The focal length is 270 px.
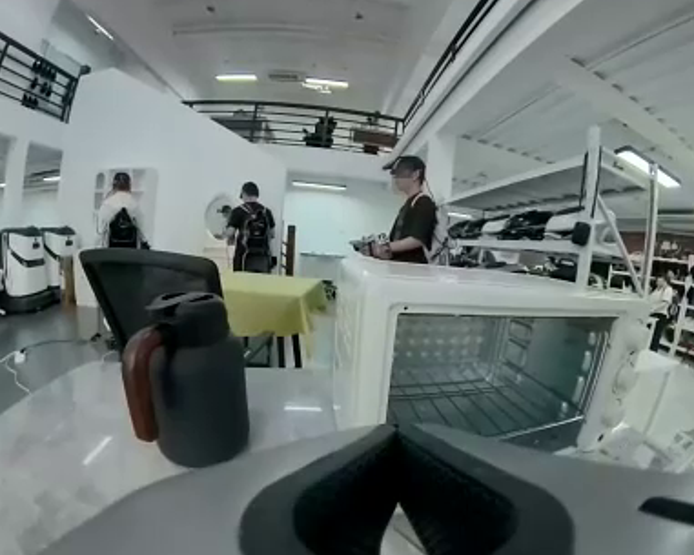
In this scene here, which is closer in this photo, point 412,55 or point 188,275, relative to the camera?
point 188,275

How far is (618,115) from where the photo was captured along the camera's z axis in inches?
55.14

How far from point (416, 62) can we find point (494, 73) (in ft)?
13.307

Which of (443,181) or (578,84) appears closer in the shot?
(578,84)

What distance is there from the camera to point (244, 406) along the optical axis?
0.352 metres

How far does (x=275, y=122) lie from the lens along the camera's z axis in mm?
5035

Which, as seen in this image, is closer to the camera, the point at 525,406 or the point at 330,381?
the point at 525,406

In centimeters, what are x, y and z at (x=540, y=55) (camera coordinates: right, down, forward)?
(111.9, -141.8, 118.6)

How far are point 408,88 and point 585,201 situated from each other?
570.9 cm

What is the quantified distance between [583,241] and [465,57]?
1840mm

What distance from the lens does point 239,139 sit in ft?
11.622

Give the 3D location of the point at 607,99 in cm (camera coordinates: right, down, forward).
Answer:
(195.1, -146.8, 136.4)

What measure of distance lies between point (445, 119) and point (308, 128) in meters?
3.604

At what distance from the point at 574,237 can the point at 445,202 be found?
1.727 m

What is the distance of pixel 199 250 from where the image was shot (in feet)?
11.803

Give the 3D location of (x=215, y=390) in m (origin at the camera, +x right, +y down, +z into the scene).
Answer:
(-0.157, 0.129, 0.301)

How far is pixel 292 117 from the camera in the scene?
208.19 inches

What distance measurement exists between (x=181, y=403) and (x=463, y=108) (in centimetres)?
266.4

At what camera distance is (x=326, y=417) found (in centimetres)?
44.2

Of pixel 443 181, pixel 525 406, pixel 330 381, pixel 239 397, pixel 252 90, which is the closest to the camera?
pixel 239 397

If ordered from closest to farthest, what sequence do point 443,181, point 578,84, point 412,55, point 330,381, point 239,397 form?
point 239,397 → point 330,381 → point 578,84 → point 443,181 → point 412,55

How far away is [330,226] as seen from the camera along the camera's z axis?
18.708 ft

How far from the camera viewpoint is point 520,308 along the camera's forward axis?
217 millimetres
